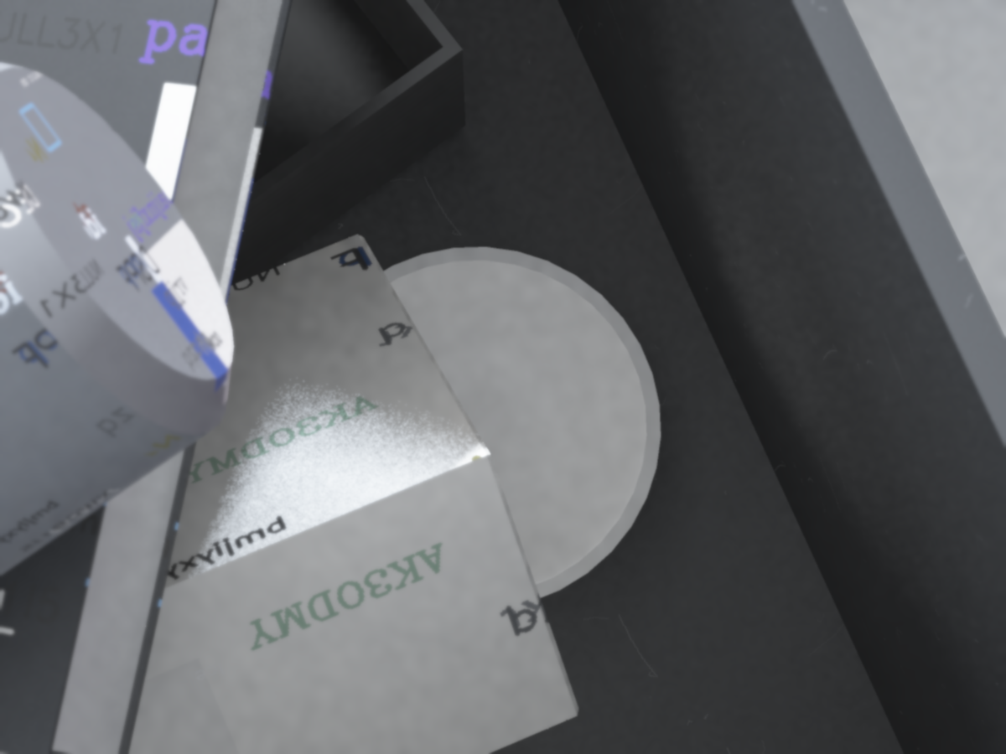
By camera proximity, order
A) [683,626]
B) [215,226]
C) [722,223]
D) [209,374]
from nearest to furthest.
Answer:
[209,374]
[215,226]
[722,223]
[683,626]

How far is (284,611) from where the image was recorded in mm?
568

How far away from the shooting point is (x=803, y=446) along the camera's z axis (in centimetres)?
65.2

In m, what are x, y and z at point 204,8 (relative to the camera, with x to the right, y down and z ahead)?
(-0.050, -0.062, 0.528)

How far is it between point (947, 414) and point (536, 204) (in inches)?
8.64

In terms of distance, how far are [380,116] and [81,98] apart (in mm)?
139

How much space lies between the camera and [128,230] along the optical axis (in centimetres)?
48.0

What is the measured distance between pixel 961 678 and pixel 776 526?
0.114 metres

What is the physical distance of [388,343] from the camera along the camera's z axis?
0.605 meters

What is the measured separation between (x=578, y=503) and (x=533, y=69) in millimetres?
103

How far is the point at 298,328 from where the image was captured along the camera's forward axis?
24.37 inches

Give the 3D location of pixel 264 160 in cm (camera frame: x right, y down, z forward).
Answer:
(-5.4, -4.9, 70.9)

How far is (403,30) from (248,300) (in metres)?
0.087

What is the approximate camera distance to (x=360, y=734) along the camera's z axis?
58.6cm

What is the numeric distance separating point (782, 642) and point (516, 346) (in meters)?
0.088

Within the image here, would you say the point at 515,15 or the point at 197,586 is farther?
the point at 515,15

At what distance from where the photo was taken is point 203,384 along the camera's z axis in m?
0.471

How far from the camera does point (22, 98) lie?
0.474 meters

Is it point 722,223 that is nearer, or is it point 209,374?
point 209,374

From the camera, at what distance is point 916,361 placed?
1.694 ft

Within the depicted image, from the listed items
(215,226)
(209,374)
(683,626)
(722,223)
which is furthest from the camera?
(683,626)

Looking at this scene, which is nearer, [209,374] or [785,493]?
[209,374]

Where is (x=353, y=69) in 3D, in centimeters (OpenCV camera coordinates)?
(-3.4, -7.0, 71.4)
